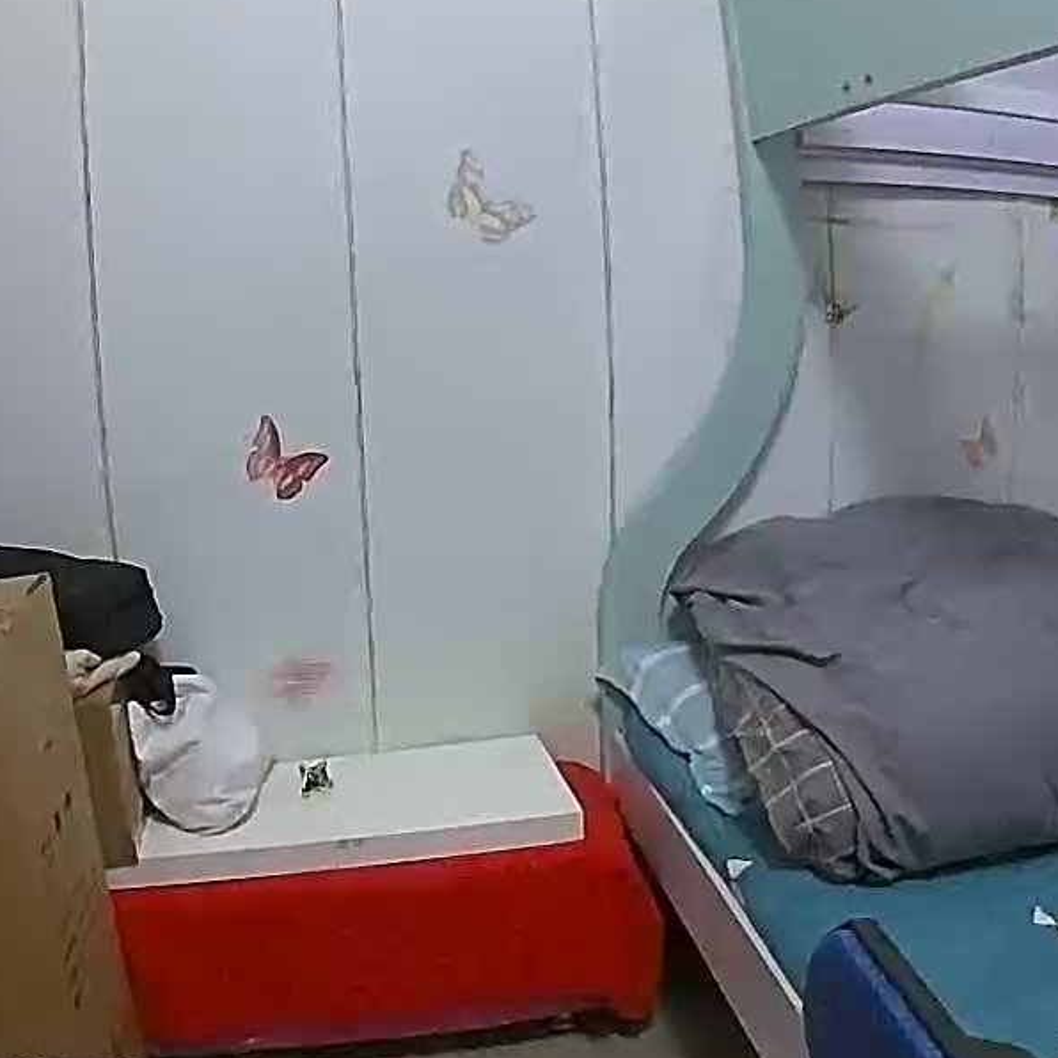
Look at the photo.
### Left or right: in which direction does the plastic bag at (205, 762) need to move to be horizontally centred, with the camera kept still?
right

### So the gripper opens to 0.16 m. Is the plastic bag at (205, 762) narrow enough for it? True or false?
false

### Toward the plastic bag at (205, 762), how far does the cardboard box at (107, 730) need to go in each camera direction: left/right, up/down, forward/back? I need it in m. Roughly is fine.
0.12 m to the right, 0.05 m down, 0.10 m forward

